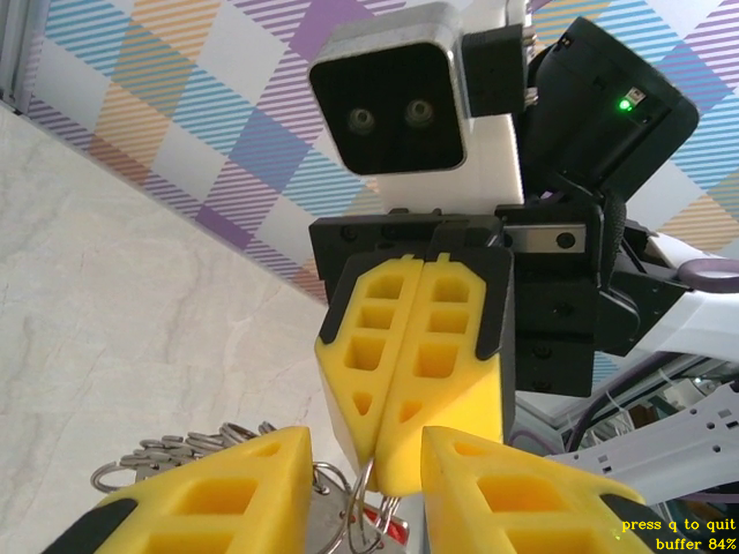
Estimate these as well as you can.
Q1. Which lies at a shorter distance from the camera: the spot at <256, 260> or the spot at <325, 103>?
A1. the spot at <325, 103>

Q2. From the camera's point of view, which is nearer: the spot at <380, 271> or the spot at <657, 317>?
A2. the spot at <380, 271>

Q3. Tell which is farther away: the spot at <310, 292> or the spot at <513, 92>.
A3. the spot at <310, 292>

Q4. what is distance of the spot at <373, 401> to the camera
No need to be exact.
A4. 110 millimeters

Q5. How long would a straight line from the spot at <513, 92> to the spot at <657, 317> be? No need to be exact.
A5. 182 millimeters

